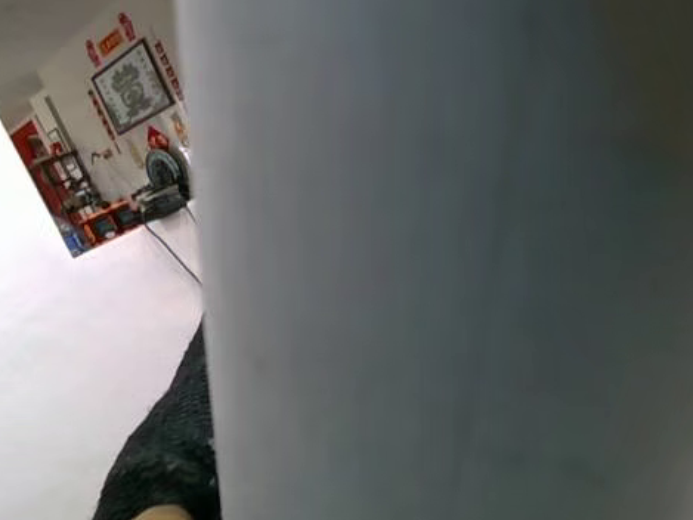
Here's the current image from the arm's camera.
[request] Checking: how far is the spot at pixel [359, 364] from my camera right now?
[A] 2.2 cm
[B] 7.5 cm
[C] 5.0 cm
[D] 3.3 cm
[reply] B
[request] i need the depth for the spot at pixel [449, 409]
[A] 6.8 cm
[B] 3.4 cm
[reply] A
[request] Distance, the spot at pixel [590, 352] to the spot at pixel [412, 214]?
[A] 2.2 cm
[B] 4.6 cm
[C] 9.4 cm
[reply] A
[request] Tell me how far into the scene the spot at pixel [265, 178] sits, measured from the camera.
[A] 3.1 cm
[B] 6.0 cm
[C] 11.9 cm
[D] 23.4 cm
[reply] B
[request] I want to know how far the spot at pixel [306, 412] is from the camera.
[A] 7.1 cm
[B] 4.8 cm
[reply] A
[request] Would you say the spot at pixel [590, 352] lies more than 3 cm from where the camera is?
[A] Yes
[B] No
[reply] A
